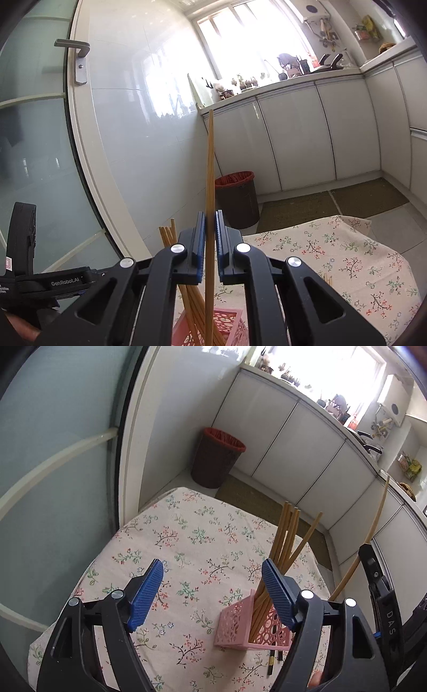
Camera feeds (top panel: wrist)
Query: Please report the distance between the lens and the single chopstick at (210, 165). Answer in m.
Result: It's about 0.137 m away.
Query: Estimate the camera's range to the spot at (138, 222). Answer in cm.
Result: 53.1 cm or so.
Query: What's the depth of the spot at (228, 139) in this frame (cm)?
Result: Its depth is about 108.5 cm.
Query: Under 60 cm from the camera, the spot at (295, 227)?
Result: Yes
